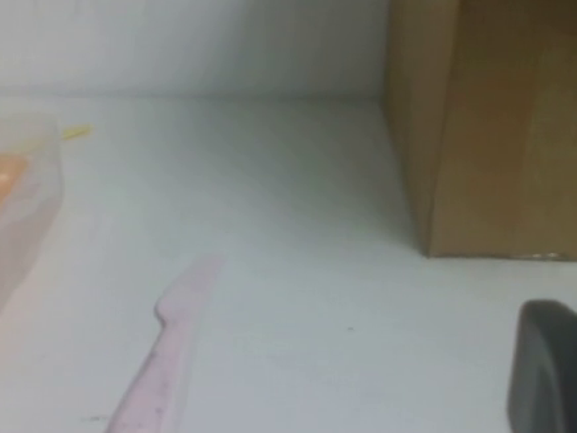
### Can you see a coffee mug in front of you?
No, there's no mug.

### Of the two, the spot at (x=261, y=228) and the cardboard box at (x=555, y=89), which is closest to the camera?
cardboard box at (x=555, y=89)

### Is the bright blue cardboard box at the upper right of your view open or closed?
The box there is brown, not blue.

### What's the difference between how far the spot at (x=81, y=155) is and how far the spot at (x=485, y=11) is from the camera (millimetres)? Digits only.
214

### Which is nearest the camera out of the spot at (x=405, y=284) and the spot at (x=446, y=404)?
spot at (x=446, y=404)

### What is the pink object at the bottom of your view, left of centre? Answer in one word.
Knife

